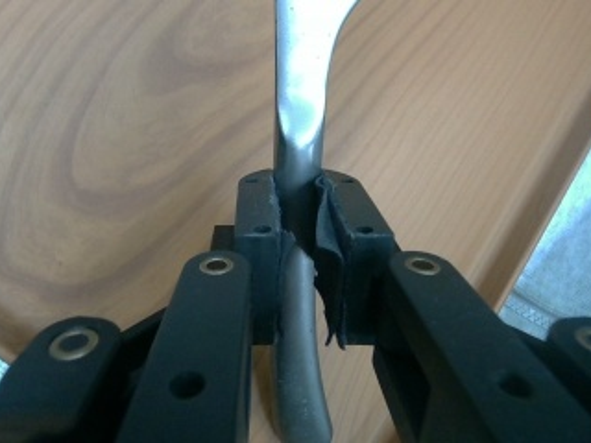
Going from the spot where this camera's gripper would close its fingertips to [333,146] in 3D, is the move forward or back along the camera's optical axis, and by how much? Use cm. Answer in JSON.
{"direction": "forward", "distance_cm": 4.1}

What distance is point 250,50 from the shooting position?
5.70 inches

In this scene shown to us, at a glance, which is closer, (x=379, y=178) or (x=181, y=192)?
(x=181, y=192)

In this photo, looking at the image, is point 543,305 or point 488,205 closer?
point 488,205

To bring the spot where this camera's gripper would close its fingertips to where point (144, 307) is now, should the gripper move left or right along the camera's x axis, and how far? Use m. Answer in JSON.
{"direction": "left", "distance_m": 0.051}

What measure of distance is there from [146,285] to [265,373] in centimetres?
4.8

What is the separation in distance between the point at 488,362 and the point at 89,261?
0.11m

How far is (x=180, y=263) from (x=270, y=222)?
6.2 cm

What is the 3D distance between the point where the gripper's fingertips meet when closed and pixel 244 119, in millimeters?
53

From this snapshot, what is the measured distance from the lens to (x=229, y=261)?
7.4 cm

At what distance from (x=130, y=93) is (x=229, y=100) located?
3.4 centimetres

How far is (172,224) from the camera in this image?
0.430 feet

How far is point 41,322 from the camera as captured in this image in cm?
11.5

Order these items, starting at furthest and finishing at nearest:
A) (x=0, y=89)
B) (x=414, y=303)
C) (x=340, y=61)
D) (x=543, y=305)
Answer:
(x=543, y=305) → (x=340, y=61) → (x=0, y=89) → (x=414, y=303)

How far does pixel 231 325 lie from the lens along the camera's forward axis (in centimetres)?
6.0

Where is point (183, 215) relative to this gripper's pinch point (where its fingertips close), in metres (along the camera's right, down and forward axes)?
(-0.040, -0.004, 0.021)

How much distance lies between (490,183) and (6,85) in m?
0.18

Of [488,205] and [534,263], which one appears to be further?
[534,263]

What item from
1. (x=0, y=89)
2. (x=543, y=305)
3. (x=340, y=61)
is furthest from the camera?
(x=543, y=305)

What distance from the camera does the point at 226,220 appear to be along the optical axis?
0.14m

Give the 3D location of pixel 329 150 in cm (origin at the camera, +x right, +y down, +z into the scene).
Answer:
(1.3, -2.7, 15.2)

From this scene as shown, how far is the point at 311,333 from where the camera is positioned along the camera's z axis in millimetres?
107

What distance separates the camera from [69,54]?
0.12 meters

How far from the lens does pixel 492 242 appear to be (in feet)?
0.57

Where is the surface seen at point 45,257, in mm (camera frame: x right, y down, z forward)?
(-77, 11, 117)

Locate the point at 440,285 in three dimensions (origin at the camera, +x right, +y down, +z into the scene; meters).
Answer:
(0.025, 0.011, 0.071)

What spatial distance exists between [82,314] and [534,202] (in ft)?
0.60
